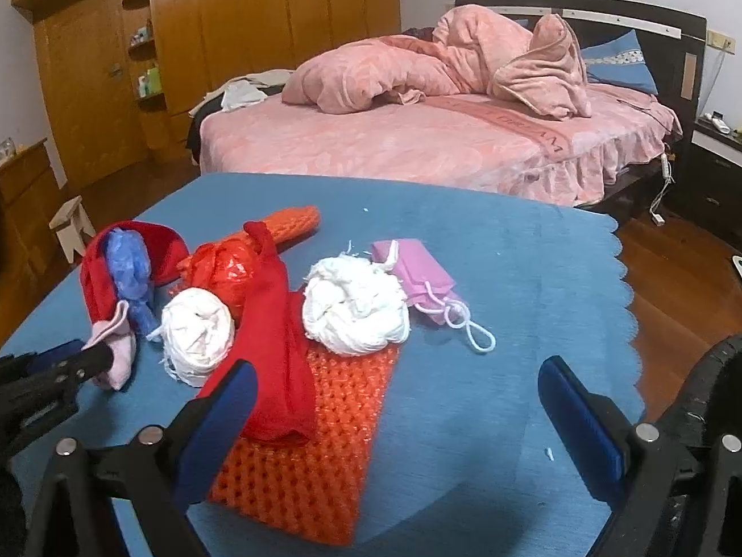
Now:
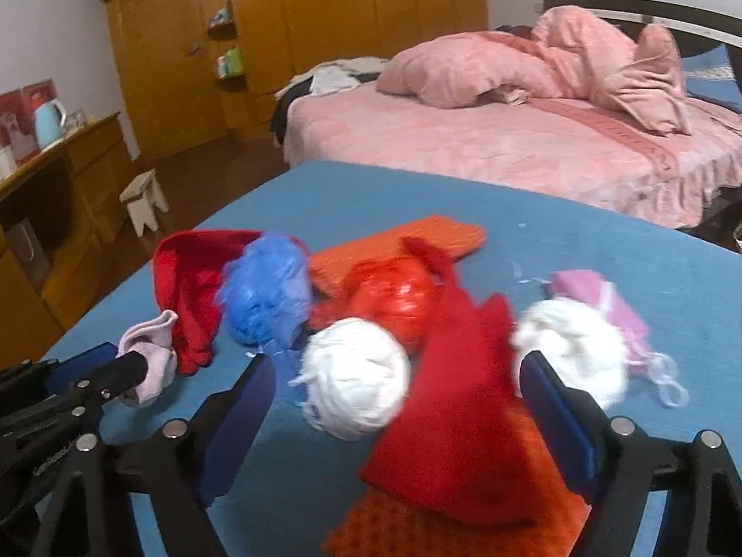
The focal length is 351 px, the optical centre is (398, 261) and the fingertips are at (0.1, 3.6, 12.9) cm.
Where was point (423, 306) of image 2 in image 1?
[244, 274]
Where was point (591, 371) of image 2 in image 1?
[362, 312]
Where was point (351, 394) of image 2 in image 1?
[182, 339]
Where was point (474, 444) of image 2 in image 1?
[265, 375]
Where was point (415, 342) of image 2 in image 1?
[241, 303]
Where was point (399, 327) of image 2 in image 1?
[228, 292]
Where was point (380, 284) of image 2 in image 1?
[212, 260]
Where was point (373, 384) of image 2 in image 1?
[198, 332]
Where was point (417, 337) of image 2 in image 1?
[241, 299]
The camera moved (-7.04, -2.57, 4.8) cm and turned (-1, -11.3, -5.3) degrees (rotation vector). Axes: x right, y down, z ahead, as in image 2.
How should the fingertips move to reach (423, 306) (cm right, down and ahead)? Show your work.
Match in image 1: (244, 274)
Lens distortion: too large to triangulate
Estimated depth ≈ 18.0 cm
Right of the camera = (x − centre x) × depth ÷ focal length = (423 − 398) × 18.0 ÷ 351 = 1.3 cm
Down from the camera = (y − centre y) × depth ÷ focal length = (306 − 261) × 18.0 ÷ 351 = 2.3 cm
Offset = (right, down, depth) − fingertips = (1.3, 2.3, 18.0) − (0.1, 3.6, 12.9) = (1.2, -1.3, 5.1) cm
Is that point where the fingertips would close? no
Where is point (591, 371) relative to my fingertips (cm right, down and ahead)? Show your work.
Match in image 1: (362, 312)
Lens distortion: too large to triangulate
Estimated depth ≈ 13.1 cm
Right of the camera ≈ 8.5 cm
Down from the camera ≈ 4.8 cm
Offset = (right, down, depth) − fingertips = (8.5, 4.8, 13.1) − (0.1, 3.6, 12.9) = (8.4, 1.2, 0.2) cm
Is that point where the fingertips would close? no
